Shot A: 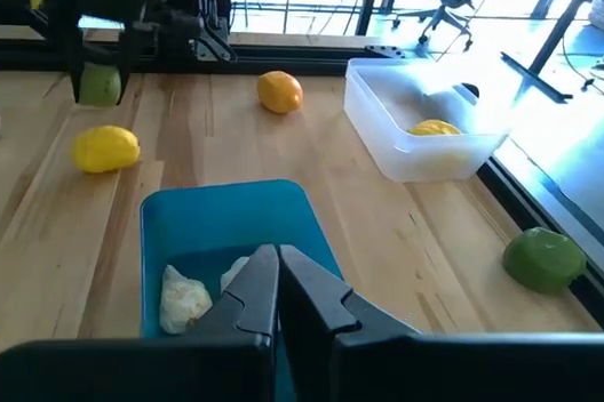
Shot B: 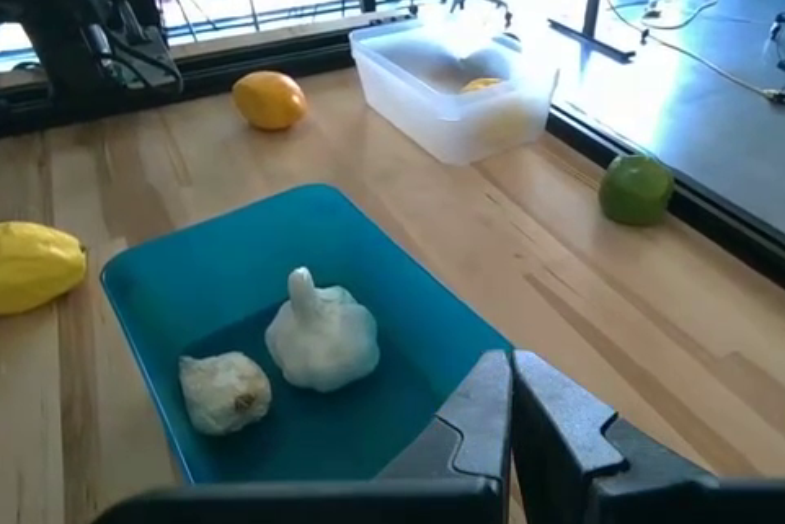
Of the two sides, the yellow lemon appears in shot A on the left.
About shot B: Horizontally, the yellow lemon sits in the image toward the left.
